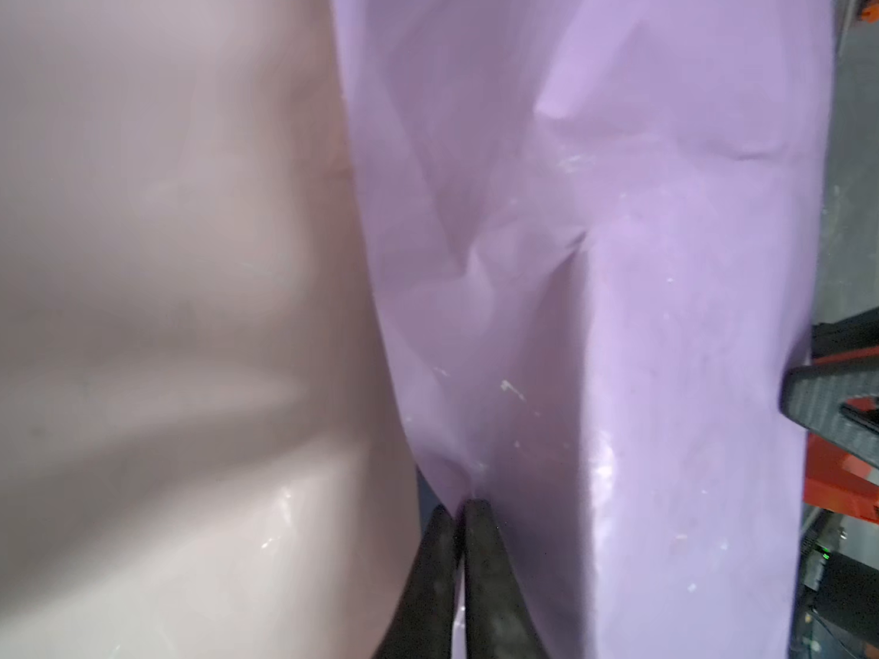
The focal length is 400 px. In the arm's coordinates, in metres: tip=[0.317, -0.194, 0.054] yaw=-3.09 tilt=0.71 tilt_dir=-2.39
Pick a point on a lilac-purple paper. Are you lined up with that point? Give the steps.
Lilac-purple paper: pixel (588, 121)
Where the gripper would land if it went straight down: (378, 463)
Error right in the image: about -0.001 m
Error up in the image: about 0.078 m
Image right, in the arm's axes = (cos(yaw), sin(yaw)) = (cos(-3.09), sin(-3.09)) = (-0.999, -0.052)
Image up, in the arm's axes = (-sin(yaw), cos(yaw)) = (0.052, -0.999)
Move = error right * image right + error up * image up = -0.001 * (-0.999, -0.052) + 0.078 * (0.052, -0.999) = (0.005, -0.078) m
Goal = tip + move = (0.317, -0.194) + (0.005, -0.078) = (0.322, -0.272) m
Distance to move = sqrt(0.005^2 + (-0.078)^2) = 0.078 m
Lined up (within 0.02 m)? 0.078 >= 0.02, so no
